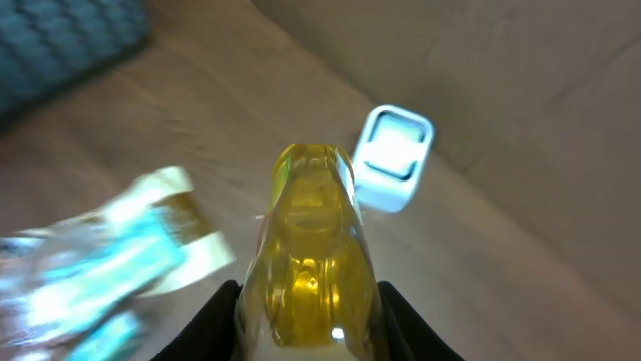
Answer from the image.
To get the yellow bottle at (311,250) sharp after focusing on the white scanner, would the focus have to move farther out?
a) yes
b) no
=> b
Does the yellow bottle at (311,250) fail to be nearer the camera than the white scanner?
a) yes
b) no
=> b
